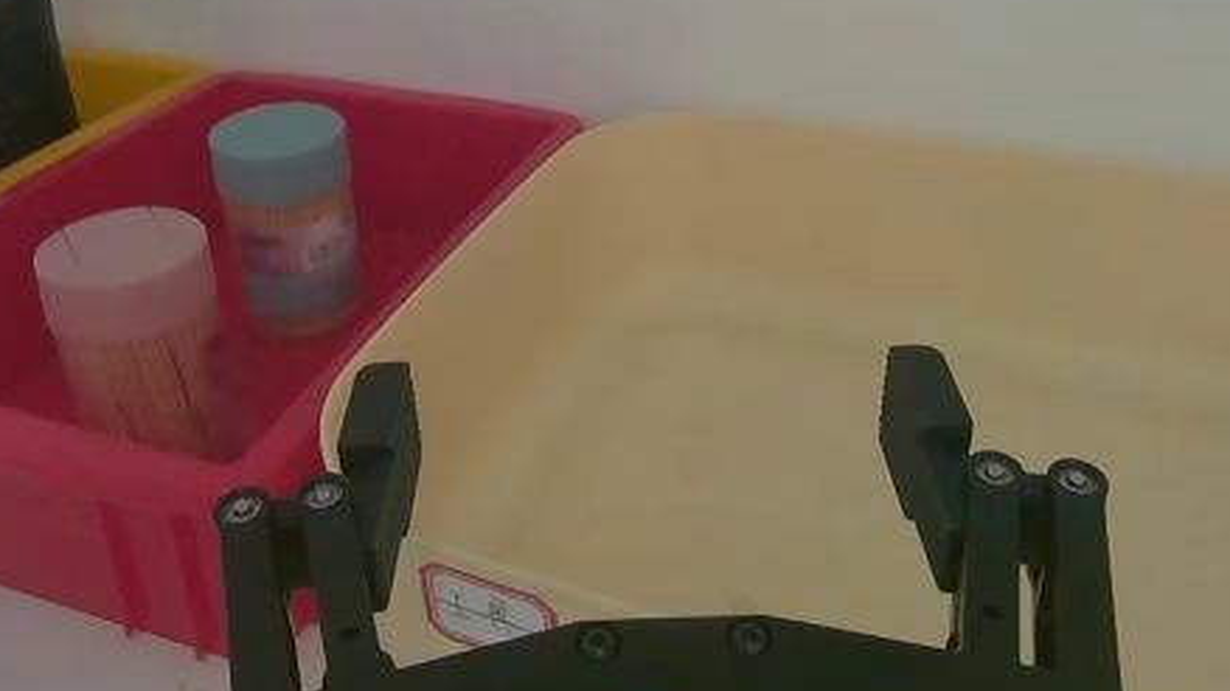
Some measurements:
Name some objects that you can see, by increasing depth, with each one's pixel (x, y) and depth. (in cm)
1. jar with pink lid: [130, 304], 31.3 cm
2. jar with blue lid: [282, 172], 38.9 cm

